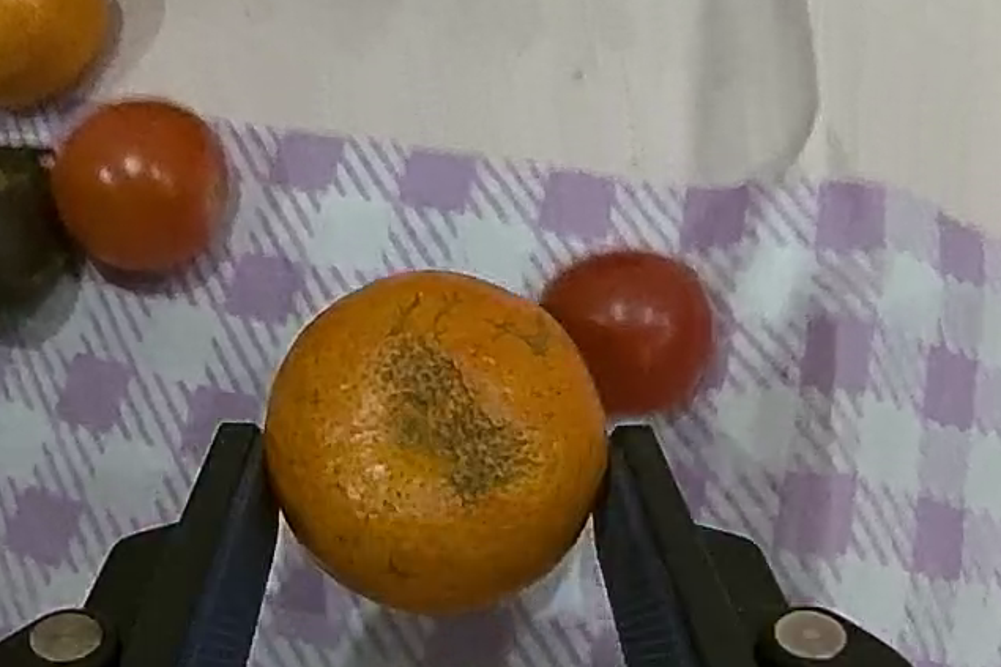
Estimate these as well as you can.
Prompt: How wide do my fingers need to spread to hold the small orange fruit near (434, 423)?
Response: It measures about 0.039 m.

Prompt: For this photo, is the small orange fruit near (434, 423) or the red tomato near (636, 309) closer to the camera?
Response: The small orange fruit is closer to the camera.

